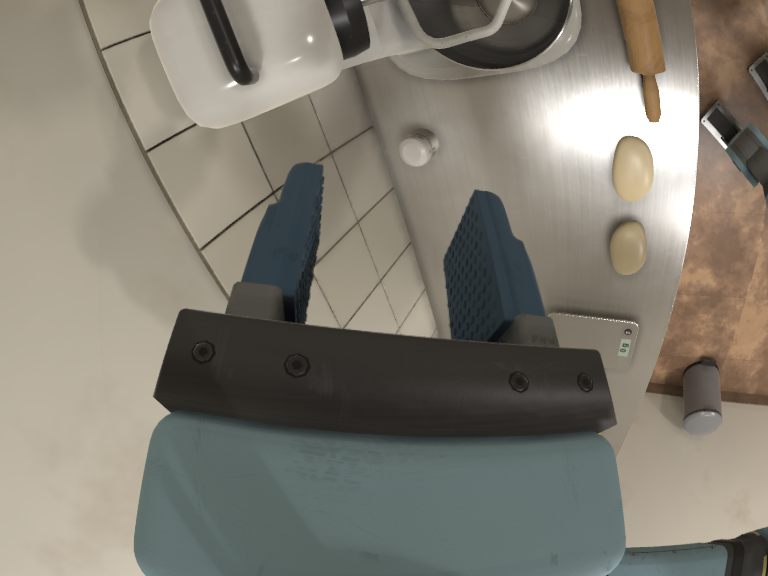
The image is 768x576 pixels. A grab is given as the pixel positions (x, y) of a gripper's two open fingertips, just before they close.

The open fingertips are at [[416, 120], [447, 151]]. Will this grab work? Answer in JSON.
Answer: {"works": false, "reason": "slips"}

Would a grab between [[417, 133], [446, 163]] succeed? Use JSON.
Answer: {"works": false, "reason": "finger_hits_object"}

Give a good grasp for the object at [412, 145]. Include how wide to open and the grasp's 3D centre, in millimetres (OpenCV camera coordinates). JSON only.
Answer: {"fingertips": [[405, 130], [433, 162]], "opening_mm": 82, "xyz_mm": [68, -268, 654]}

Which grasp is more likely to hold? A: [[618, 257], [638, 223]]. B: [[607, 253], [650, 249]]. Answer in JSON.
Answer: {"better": "B", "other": "too_narrow"}

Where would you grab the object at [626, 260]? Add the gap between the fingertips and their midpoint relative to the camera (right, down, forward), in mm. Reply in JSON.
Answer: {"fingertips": [[606, 246], [650, 244]], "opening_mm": 90, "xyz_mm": [463, -80, 579]}

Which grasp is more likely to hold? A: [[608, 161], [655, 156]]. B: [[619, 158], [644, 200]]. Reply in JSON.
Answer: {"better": "A", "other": "finger_hits_object"}

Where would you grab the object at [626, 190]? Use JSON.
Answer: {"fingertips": [[607, 166], [657, 169]]}

